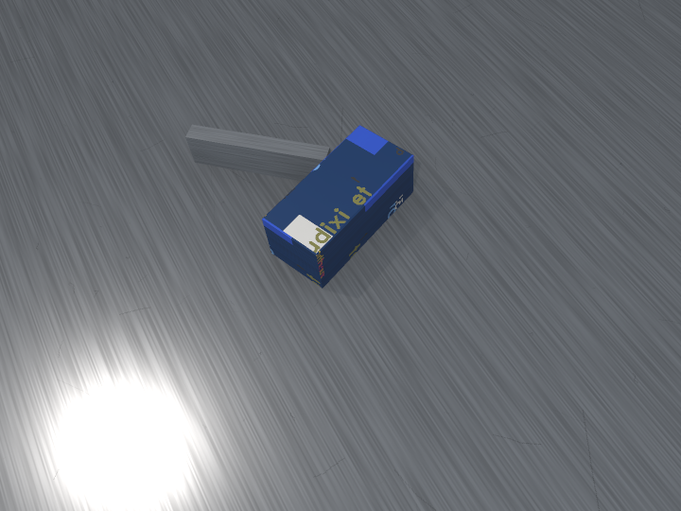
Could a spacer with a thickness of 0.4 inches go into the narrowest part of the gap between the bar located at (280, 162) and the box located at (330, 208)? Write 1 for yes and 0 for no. 0
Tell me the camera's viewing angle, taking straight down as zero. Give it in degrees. 33°
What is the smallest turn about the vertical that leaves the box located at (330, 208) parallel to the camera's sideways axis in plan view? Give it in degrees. 50°
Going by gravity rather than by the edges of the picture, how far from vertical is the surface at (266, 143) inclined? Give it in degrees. 90°
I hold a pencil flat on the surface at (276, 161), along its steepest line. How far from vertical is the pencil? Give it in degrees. 0°
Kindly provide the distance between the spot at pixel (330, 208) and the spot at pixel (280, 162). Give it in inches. 2.6 inches
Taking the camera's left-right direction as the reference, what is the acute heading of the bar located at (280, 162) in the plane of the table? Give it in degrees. 15°
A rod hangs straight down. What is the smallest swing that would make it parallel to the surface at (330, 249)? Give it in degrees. 1°
